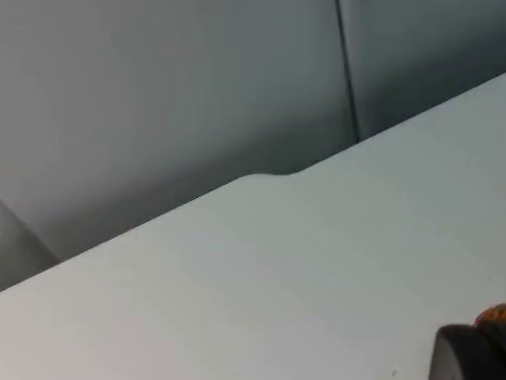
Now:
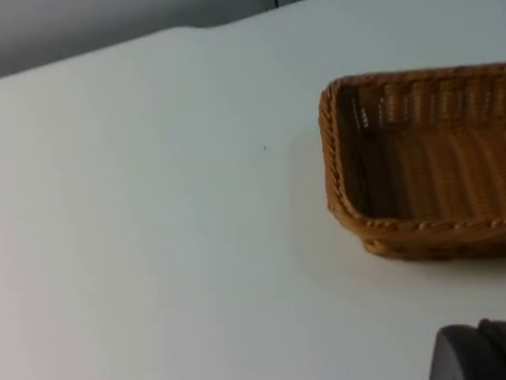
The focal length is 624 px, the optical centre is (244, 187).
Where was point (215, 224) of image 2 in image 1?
out of view
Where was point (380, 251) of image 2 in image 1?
out of view
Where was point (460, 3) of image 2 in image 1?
out of view
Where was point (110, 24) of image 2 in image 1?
[172, 172]
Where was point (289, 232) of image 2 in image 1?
out of view
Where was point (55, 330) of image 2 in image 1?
out of view
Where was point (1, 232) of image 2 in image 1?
out of view
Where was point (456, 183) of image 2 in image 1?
out of view
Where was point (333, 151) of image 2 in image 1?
out of view
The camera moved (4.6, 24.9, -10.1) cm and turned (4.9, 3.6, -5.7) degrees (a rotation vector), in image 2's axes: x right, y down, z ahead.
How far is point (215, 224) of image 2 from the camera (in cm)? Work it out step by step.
In image 1: out of view, so can't triangulate
Depth ≈ 55.4 cm
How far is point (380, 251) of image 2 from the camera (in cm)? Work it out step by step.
In image 1: out of view, so can't triangulate
Depth ≈ 50.1 cm
